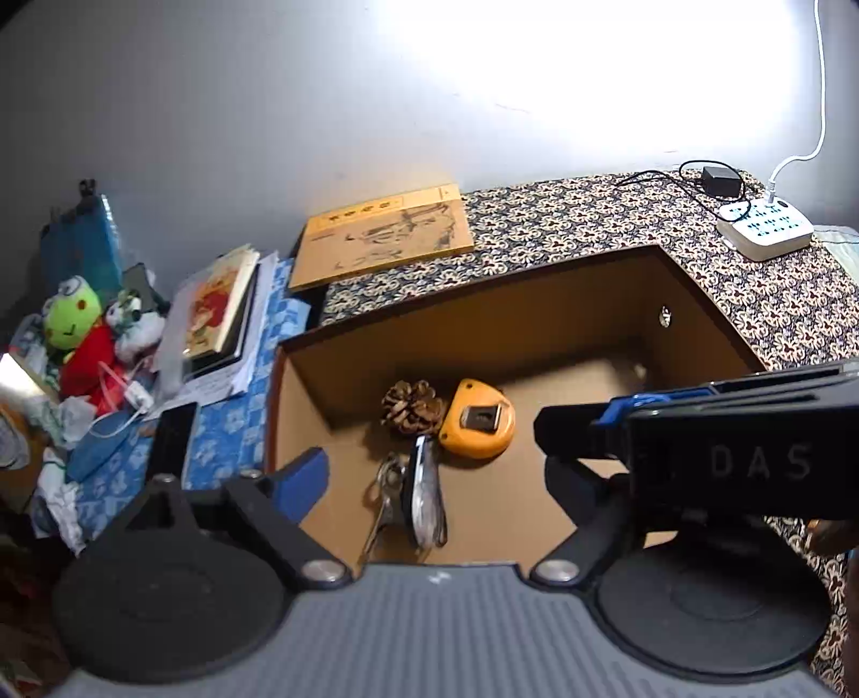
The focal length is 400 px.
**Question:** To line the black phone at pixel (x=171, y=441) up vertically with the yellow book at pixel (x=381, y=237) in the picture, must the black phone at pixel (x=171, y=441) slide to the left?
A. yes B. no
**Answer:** B. no

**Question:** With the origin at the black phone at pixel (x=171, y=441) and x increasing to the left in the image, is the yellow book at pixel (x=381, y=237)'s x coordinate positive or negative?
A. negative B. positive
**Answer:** A. negative

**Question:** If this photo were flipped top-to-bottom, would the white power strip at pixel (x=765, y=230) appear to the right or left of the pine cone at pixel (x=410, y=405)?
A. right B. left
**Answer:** A. right

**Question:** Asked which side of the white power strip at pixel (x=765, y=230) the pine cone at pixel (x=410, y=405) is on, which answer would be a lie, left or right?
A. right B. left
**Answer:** A. right

